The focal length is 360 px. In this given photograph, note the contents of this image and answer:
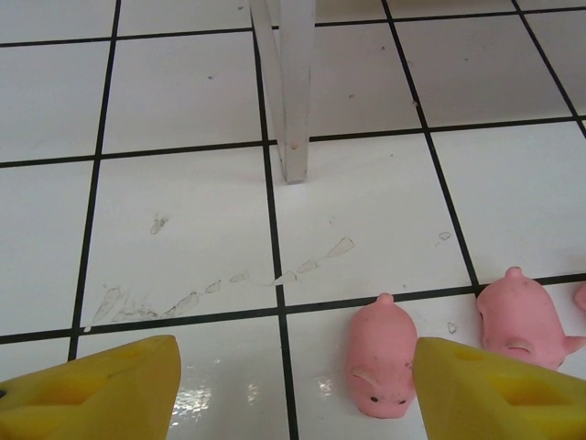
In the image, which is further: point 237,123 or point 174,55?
point 174,55

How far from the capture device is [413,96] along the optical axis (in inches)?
9.27

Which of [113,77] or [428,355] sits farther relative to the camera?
[113,77]

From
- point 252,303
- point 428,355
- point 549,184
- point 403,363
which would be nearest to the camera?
point 428,355

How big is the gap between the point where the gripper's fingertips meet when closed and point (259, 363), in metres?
0.082

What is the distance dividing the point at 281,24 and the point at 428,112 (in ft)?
0.475

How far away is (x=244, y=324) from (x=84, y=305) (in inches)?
3.16

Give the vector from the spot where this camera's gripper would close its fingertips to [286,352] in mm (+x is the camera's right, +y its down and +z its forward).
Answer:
(-4, 27, 77)

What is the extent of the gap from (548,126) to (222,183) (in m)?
0.207

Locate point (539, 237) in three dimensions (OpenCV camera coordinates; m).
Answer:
(0.136, 0.009, 0.196)

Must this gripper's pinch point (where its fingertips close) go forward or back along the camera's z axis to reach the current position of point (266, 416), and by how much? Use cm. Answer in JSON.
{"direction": "forward", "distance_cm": 6.5}

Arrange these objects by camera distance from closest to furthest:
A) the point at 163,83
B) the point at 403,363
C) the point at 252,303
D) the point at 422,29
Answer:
1. the point at 403,363
2. the point at 252,303
3. the point at 163,83
4. the point at 422,29

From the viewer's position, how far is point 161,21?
0.858 feet

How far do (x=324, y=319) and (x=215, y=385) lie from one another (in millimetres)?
59

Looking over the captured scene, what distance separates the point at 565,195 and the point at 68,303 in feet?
0.906

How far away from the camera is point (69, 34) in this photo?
0.255 m

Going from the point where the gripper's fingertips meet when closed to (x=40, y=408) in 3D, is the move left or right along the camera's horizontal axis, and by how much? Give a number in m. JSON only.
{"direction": "left", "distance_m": 0.043}

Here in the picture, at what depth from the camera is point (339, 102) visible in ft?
0.763

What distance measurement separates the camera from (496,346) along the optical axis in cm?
15.7

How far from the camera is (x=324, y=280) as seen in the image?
18.5 centimetres

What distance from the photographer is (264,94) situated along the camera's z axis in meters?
0.234

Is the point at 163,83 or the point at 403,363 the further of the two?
the point at 163,83

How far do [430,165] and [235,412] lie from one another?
169 mm

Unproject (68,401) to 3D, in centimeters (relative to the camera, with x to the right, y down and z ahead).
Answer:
(-4.4, 3.5, 7.1)

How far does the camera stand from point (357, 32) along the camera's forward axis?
259 mm

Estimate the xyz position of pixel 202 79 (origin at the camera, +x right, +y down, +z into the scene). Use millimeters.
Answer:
(-59, -95, 239)

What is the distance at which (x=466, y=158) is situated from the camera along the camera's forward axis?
217 mm
